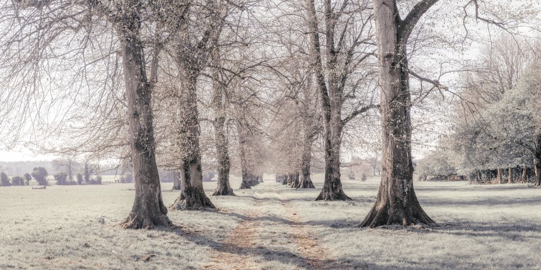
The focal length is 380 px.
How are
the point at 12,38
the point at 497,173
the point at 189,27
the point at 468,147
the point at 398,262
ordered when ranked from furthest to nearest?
the point at 497,173, the point at 468,147, the point at 189,27, the point at 12,38, the point at 398,262

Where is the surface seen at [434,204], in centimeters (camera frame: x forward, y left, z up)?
(2175, -945, -402)

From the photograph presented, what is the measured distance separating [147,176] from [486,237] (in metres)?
10.1

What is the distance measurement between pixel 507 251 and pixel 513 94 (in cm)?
3097

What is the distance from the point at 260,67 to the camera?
1584 centimetres

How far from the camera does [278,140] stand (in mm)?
31281

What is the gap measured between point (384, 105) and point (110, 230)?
923 cm

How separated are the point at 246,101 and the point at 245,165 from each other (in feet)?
74.1

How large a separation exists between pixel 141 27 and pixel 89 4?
4.77 feet

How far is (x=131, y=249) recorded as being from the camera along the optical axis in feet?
29.4

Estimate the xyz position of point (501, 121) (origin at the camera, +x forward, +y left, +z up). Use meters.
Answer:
(33.91, -20.83, 1.21)

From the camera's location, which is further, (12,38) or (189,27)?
(189,27)

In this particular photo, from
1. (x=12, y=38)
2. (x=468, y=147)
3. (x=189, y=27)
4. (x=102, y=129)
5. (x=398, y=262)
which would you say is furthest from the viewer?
(x=468, y=147)

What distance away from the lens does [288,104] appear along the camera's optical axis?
76.7ft

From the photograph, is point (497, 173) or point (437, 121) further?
point (497, 173)

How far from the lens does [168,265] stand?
24.9 feet

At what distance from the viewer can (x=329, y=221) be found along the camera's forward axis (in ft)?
46.0

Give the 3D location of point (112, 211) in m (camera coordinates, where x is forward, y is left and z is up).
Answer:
(18.86, 7.93, -3.85)

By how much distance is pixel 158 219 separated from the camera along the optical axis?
12.4 meters

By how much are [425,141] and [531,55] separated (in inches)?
1244

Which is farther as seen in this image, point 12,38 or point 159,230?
point 159,230

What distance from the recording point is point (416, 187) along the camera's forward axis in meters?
48.3

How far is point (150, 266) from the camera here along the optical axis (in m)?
7.45
